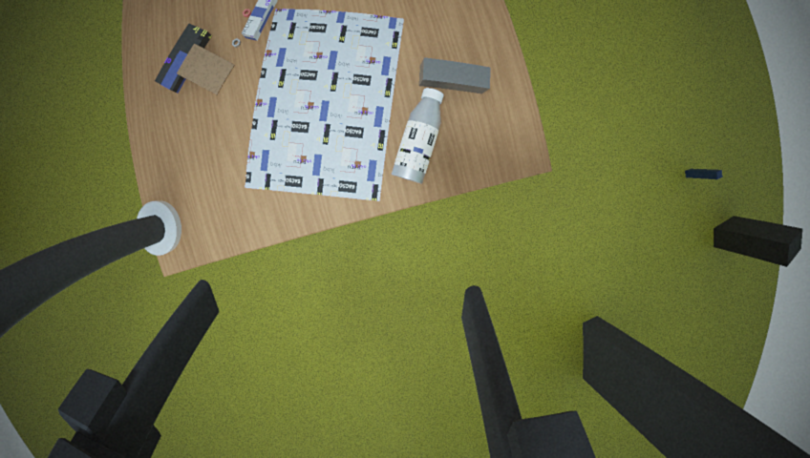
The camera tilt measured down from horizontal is 79°.
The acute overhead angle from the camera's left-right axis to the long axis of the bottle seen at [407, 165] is 73°.
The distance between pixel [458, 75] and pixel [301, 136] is 10 in.
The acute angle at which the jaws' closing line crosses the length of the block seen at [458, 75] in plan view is 3°.
